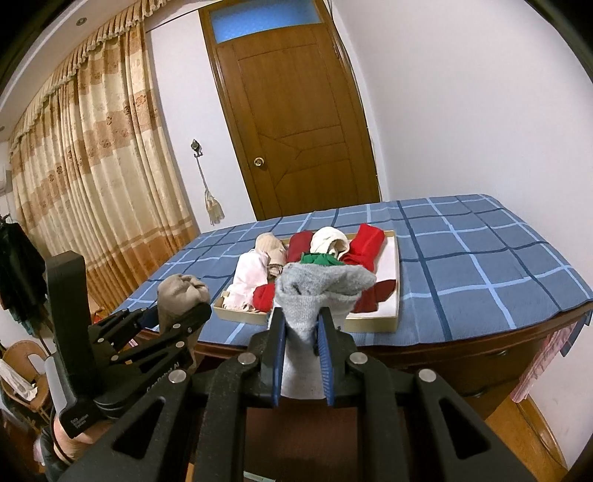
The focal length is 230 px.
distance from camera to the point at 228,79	113.1 cm.
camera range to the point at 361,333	28.9 cm.
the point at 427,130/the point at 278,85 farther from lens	The point at 278,85.
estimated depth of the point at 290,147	141.1 cm.
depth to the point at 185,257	76.2 cm.
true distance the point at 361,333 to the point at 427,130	92.8 cm.
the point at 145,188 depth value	129.0 cm.
